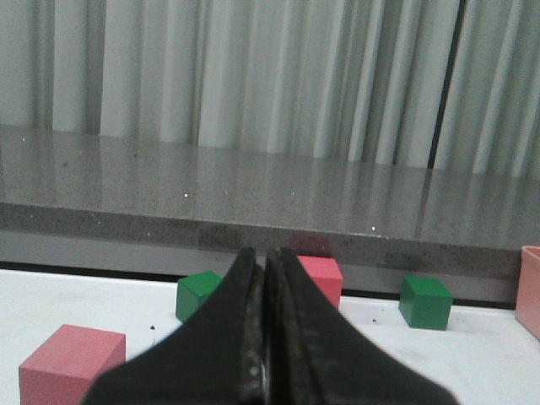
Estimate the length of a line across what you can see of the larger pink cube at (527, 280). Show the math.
Actual span ≈ 10.8 cm
Edge pixels: (527, 246), (527, 329)
Span in the image = 329 − 246 = 83 px
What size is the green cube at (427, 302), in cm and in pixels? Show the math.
Actual span ≈ 6.2 cm
Edge pixels: (400, 300), (450, 305)
Span in the image = √((450 − 400)² + (305 − 300)²) = 50 px
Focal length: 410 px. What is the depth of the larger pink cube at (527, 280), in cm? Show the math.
Depth = focal length × actual span ÷ span in the image = 410 × 10.8 ÷ 83 = 53.3 cm
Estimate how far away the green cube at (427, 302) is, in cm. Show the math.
Depth = focal length × actual span ÷ span in the image = 410 × 6.2 ÷ 50 = 50.8 cm
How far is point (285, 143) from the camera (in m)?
1.20
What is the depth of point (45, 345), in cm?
34.0
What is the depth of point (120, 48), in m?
1.10
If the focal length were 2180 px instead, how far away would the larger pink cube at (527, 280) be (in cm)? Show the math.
Depth = focal length × actual span ÷ span in the image = 2180 × 10.8 ÷ 83 = 283.7 cm
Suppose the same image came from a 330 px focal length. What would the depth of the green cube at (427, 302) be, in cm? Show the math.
Depth = focal length × actual span ÷ span in the image = 330 × 6.2 ÷ 50 = 40.9 cm
